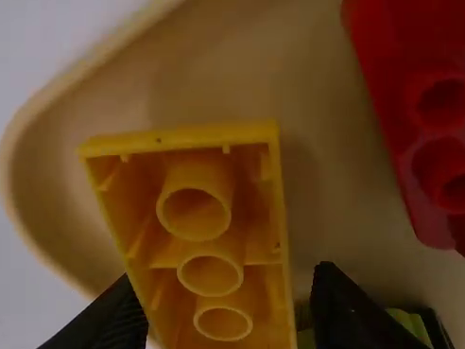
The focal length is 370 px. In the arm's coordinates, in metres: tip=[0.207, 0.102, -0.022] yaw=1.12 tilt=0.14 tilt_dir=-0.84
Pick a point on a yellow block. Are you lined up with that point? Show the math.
Yellow block: pixel (232, 252)
Going straight down, the gripper lands at: (232, 285)
Offset right in the picture: about 0.000 m
Offset up in the picture: about 0.028 m
Picture right, in the arm's axes = (cos(yaw), sin(yaw)) = (cos(1.12), sin(1.12)) = (0.436, 0.900)
Picture up, in the arm's axes = (-sin(yaw), cos(yaw)) = (-0.900, 0.436)
Move = offset right * picture right + offset up * picture up = 0.000 * (0.436, 0.900) + 0.028 * (-0.900, 0.436) = (-0.025, 0.012) m
Target = tip + move = (0.207, 0.102) + (-0.025, 0.012) = (0.182, 0.114) m
Length of the move = sqrt((-0.025)^2 + 0.012^2) = 0.028 m
Lined up (within 0.02 m)? 0.028 >= 0.02, so no
